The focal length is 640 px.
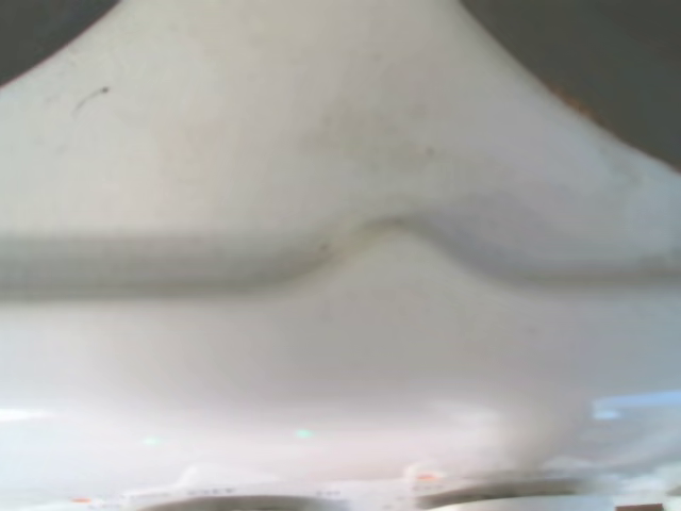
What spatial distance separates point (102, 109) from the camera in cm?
10.8

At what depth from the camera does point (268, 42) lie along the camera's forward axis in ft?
0.366

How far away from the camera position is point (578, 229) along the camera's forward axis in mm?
116

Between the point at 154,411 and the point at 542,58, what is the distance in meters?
0.089

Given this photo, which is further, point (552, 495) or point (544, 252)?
point (552, 495)

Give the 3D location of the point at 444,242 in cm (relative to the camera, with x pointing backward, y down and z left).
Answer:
(-10.6, -0.3, -1.6)

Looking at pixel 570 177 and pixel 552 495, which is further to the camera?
pixel 552 495

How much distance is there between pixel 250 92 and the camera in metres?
0.111

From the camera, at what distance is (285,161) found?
11.1 cm

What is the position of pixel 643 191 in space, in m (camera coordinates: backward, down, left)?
(-0.117, -0.012, -0.054)

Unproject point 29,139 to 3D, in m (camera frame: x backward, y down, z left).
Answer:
(-0.107, -0.020, 0.053)

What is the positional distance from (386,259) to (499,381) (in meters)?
0.027

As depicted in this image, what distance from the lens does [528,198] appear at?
11.5 cm

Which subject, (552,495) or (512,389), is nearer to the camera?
(512,389)

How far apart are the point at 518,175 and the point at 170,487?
87 millimetres

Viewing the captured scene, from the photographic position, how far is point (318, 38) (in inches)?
4.43

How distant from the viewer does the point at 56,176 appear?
0.107m

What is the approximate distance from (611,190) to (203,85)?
75mm

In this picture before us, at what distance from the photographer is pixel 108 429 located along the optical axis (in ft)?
0.327

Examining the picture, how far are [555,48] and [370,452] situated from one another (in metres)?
0.078
